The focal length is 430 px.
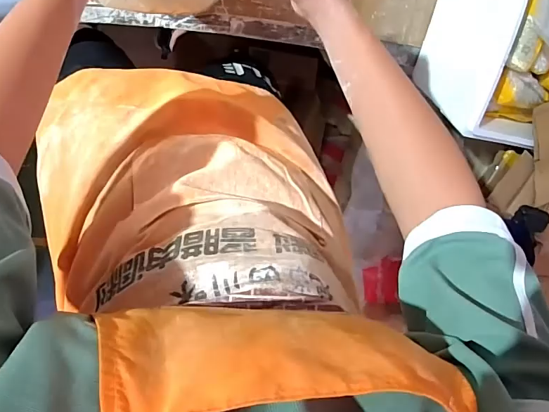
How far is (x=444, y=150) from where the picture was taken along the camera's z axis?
368 mm

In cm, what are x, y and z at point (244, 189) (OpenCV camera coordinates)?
(-3.2, -1.8, 45.6)

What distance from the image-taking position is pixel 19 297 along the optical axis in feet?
0.803

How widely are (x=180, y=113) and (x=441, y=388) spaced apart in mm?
413

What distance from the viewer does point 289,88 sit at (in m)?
1.073

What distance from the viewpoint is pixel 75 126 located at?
48.6 centimetres

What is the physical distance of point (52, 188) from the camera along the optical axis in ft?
1.540

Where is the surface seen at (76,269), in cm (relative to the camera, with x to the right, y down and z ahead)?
(-19.9, 6.7, 40.3)

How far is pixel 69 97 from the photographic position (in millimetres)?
518

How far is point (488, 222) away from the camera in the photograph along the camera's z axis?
0.348m

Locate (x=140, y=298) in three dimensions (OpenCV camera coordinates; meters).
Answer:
(-0.107, 0.076, 0.335)

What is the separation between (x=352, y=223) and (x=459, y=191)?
0.613m

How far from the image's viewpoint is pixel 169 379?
19.4 cm

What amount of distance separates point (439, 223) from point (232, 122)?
28.4 cm

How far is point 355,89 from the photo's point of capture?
38.9cm
